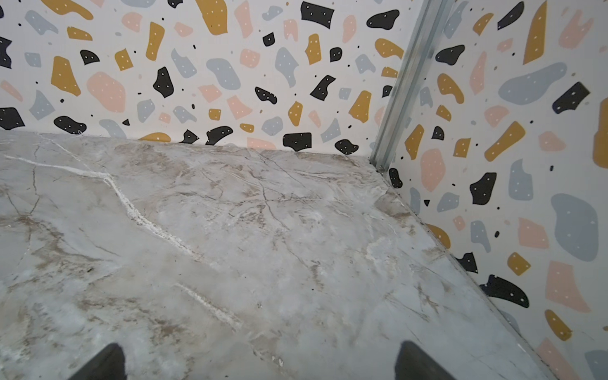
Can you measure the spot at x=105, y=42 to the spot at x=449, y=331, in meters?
0.537 meters

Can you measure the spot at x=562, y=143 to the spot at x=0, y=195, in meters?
0.589 meters

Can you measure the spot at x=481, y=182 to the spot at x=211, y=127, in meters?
0.407 meters

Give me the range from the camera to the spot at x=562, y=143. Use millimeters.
324 millimeters

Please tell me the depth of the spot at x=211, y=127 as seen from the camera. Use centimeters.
47.6 centimeters

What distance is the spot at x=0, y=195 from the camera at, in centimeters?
25.5 centimeters

